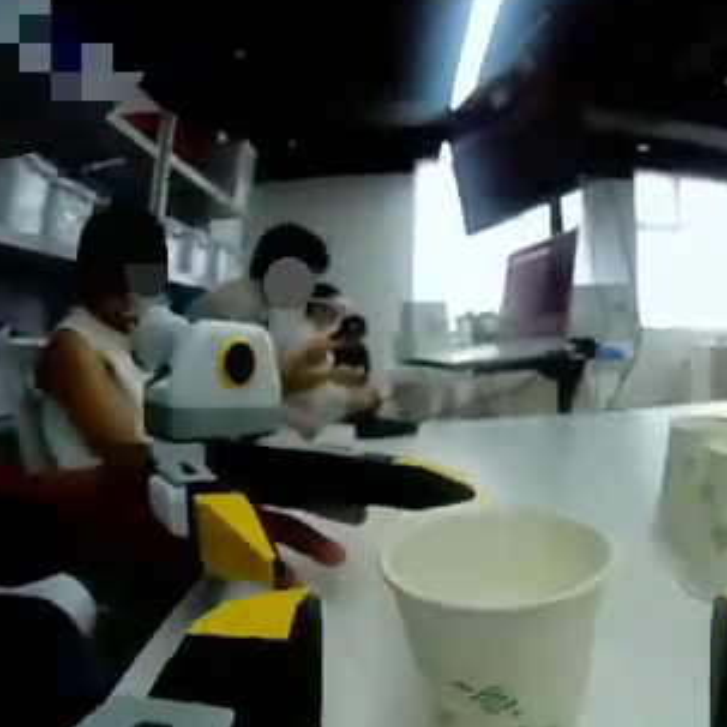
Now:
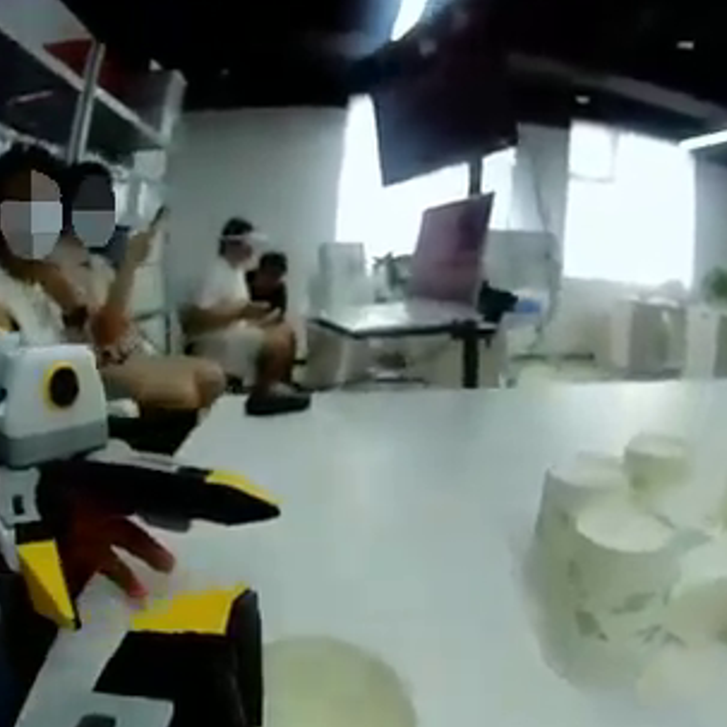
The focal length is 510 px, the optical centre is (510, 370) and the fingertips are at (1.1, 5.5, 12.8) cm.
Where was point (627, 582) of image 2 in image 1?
out of view
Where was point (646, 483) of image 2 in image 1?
out of view
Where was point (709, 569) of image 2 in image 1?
out of view
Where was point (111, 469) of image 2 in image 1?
[283, 453]
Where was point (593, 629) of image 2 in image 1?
out of view
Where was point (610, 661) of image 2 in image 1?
out of view
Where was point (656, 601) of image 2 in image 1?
out of view
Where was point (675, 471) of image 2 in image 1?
out of view
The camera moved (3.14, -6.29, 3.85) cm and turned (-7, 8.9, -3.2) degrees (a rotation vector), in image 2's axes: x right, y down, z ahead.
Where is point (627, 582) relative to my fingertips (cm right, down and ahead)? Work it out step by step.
Same point in image 1: out of view, so can't triangulate
Estimated depth ≈ 22.0 cm
Right of the camera ≈ 5.5 cm
Down from the camera ≈ 9.9 cm
Offset = (right, down, depth) - fingertips = (5.5, 9.9, 22.0) - (1.1, 5.5, 12.8) = (4.4, 4.4, 9.2) cm
Would the fingertips close on that exact spot? no
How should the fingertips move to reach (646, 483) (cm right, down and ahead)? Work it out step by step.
Same point in image 1: out of view, so can't triangulate
Estimated depth ≈ 34.0 cm
Right of the camera ≈ 9.5 cm
Down from the camera ≈ 7.8 cm
Offset = (right, down, depth) - fingertips = (9.5, 7.8, 34.0) - (1.1, 5.5, 12.8) = (8.4, 2.3, 21.2) cm
Would the fingertips close on that exact spot? no
